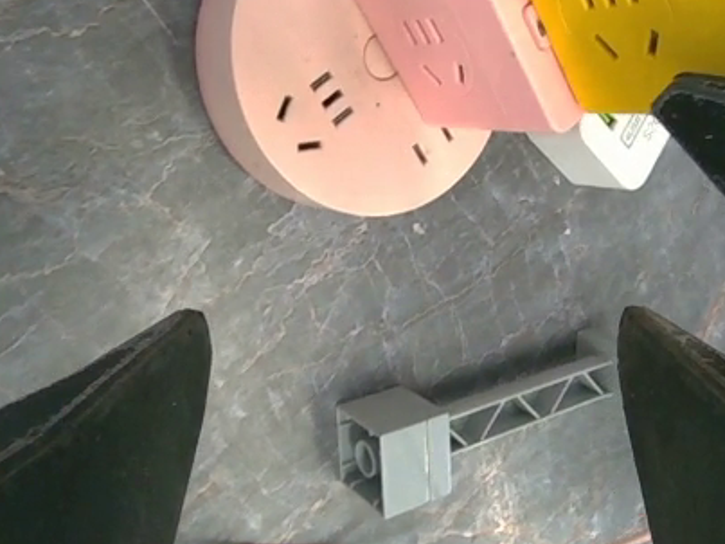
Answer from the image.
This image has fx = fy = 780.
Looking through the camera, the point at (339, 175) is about 24 centimetres away.
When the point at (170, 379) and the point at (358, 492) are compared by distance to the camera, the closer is the point at (170, 379).
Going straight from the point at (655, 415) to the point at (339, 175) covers 14 centimetres.
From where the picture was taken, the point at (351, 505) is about 30 centimetres away.
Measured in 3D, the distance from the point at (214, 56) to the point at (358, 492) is 16 centimetres.
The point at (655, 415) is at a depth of 12 centimetres.
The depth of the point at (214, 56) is 22 centimetres.
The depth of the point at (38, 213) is 23 centimetres.
